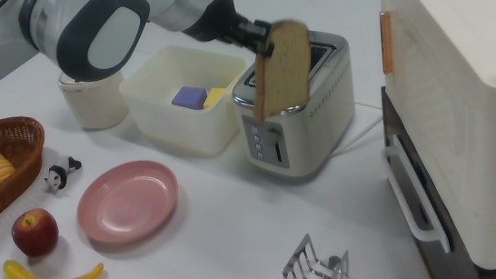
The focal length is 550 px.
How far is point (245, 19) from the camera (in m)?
0.70
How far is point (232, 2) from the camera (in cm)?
68.8
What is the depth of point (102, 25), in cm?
54.8
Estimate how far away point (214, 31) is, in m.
0.68
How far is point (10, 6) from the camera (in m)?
0.62
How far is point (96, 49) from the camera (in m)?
0.56
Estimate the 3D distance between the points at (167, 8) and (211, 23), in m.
0.07
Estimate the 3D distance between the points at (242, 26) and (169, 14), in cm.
11.8
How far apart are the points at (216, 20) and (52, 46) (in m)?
0.20
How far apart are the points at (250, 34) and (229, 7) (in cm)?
7.7
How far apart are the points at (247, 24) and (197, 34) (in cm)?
6.8
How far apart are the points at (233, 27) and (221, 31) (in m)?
0.02
